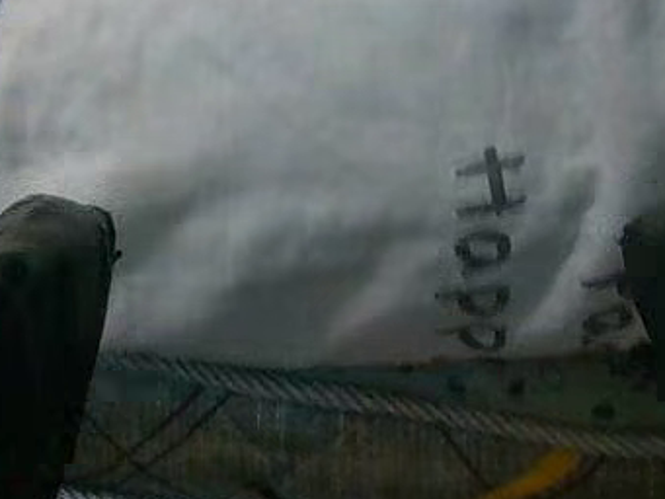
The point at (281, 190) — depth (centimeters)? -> 22.0
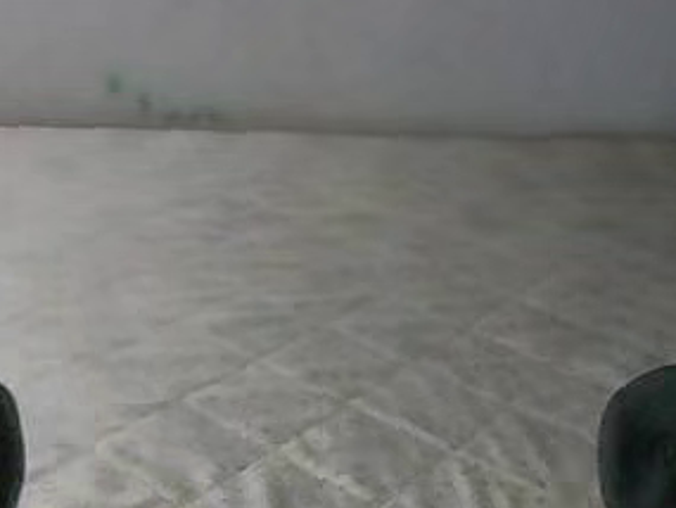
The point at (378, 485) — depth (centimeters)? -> 68.7
